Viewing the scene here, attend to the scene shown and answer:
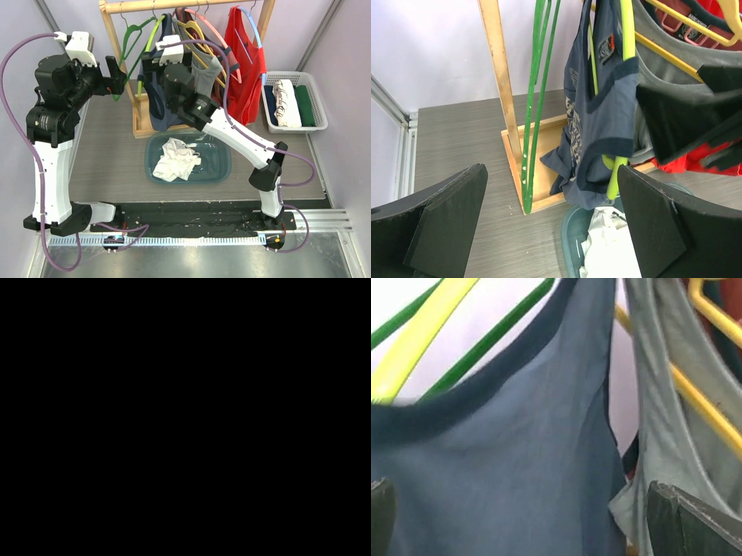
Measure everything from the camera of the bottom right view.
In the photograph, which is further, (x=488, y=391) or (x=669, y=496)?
(x=488, y=391)

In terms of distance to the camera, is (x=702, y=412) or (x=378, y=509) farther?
(x=702, y=412)

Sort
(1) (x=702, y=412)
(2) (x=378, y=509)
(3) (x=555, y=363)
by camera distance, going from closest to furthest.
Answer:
1. (2) (x=378, y=509)
2. (3) (x=555, y=363)
3. (1) (x=702, y=412)

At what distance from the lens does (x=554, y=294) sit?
0.844 feet

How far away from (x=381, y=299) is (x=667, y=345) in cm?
39.3

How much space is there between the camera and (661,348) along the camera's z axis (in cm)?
33.7

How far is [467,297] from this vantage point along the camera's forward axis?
1.786ft

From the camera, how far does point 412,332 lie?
0.154 meters

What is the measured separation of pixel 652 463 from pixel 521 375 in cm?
19.8

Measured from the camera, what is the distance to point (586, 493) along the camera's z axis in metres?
0.429

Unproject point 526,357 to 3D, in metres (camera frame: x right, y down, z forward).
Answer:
(-0.015, -0.029, 0.226)

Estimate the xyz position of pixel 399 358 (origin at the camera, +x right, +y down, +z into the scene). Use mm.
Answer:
(-53, -19, 148)

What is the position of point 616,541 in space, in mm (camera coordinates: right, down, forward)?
(70, 147, 526)

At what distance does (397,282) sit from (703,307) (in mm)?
394

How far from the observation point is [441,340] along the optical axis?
0.594 m

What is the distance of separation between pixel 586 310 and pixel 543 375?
6.8 cm

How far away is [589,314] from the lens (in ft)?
0.955

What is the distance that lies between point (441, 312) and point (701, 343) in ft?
0.648

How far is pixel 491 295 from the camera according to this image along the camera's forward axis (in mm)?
537

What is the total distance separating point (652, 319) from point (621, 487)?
0.197 m

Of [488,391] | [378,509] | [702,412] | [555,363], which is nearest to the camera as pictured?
[378,509]

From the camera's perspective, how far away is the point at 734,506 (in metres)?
0.306
